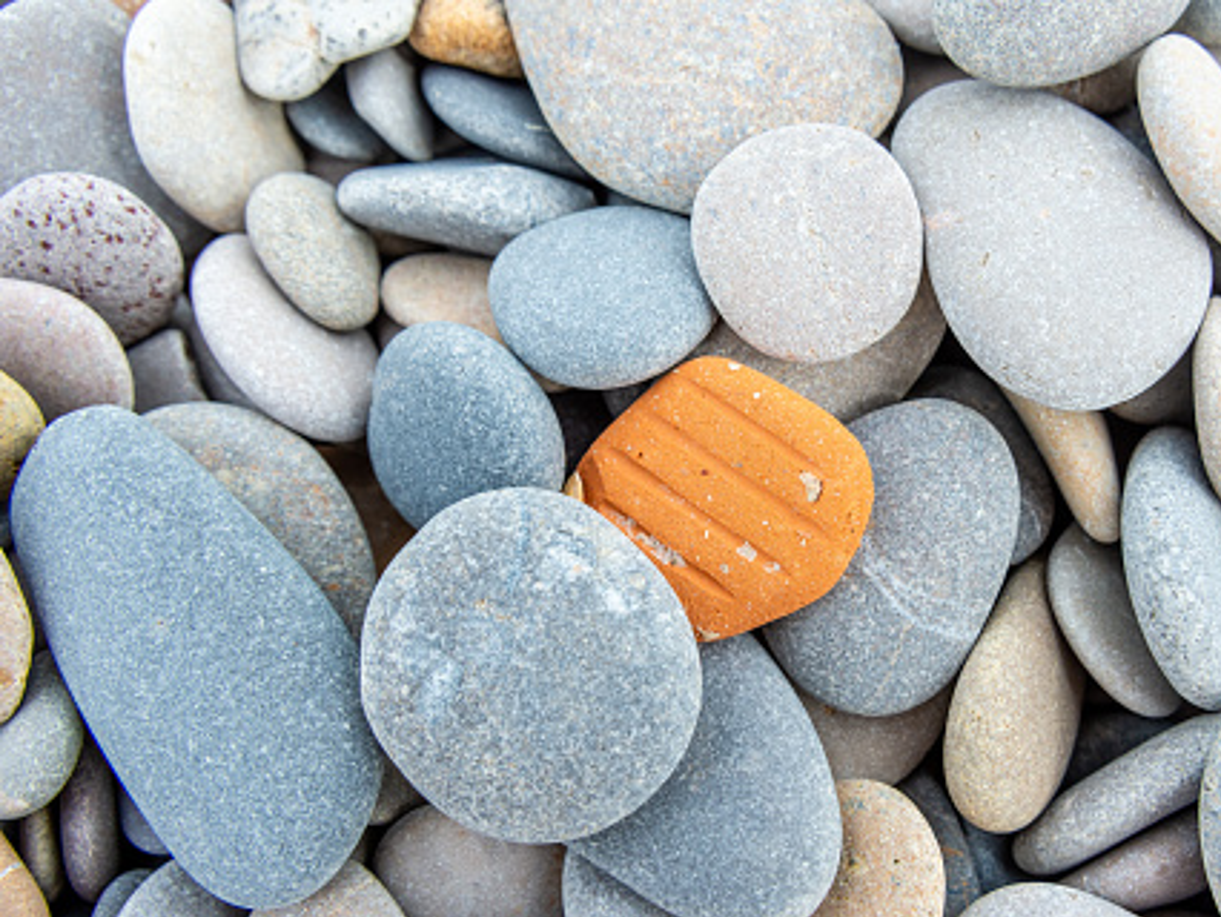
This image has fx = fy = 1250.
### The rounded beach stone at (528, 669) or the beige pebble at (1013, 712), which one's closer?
It's the rounded beach stone.

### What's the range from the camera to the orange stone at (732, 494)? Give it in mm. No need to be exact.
The camera is 228 millimetres from the orange stone at (732, 494).

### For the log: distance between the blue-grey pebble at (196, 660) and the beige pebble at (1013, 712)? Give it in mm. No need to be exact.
It comes to 144 millimetres.

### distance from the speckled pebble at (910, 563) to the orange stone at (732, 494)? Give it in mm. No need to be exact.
Close to 37 millimetres.

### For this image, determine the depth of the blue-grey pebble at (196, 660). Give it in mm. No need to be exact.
208 millimetres, roughly.

